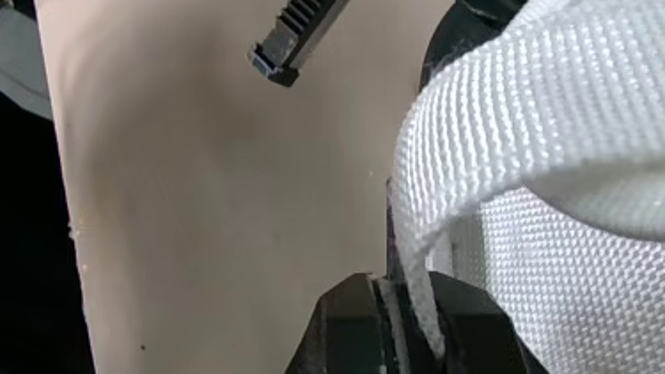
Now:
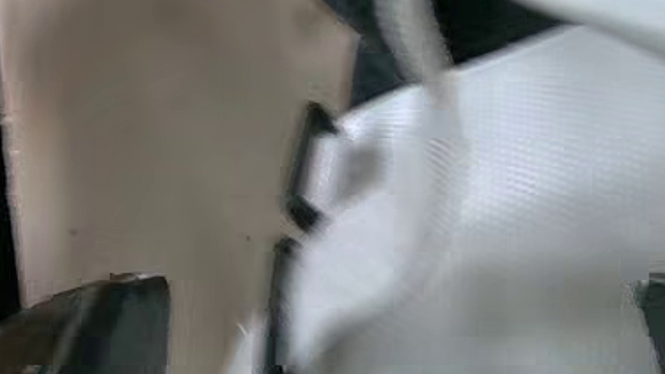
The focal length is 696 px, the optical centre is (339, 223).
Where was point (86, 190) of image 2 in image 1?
[153, 301]
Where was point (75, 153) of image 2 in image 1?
[140, 262]
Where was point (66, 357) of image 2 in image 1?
on the gripper
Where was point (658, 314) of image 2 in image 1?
on the gripper
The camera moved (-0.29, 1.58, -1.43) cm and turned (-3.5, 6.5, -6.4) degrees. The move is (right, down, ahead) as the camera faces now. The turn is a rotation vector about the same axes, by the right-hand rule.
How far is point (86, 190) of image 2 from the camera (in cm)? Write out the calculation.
Same point in image 1: (153, 301)
Lens distortion: small
With the camera's turn undone = (153, 301) rotated by (3.5, -6.5, 6.4) degrees = (61, 234)
Parallax in y = 234 - 190 = 44 px
Pixels from centre = 234 - 223 = 11 px
Depth = (focal length * move down - pixels from centre * move ahead) / parallax = (696 * 1.58 - 11 * (-1.43)) / 44 = (1099.68 - (-15.73)) / 44 = 1115.41 / 44 = 25.4 cm
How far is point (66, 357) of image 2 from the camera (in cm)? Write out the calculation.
Same point in image 1: it moves with the camera, so can't triangulate
Depth by eye: about 6.7 cm
